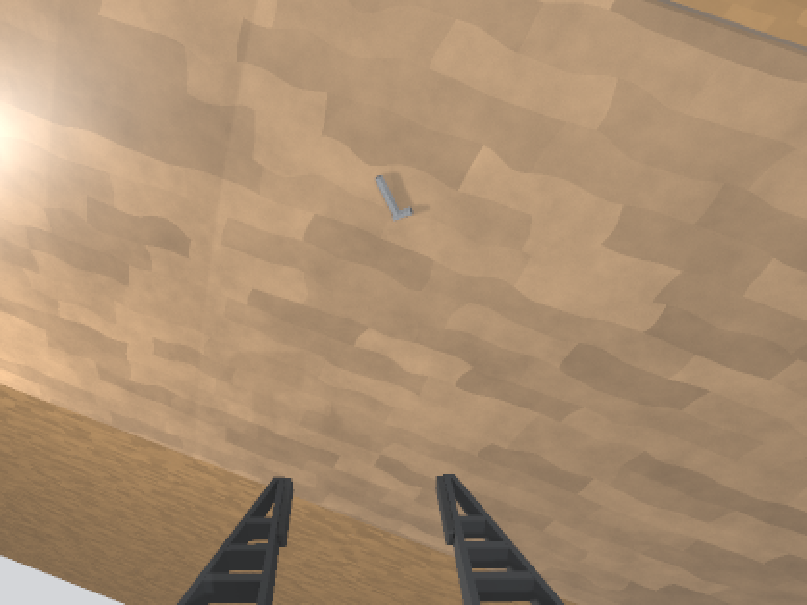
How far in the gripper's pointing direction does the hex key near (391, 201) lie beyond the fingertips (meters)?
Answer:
0.309 meters.
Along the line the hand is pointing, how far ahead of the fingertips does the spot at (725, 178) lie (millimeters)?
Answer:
Approx. 253 millimeters.
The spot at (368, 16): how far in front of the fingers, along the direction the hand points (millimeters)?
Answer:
293 millimeters.
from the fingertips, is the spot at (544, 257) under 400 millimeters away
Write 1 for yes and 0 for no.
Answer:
1
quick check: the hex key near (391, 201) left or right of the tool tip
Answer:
From what I can see, right.
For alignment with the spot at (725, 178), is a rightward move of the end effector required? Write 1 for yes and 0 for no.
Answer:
1
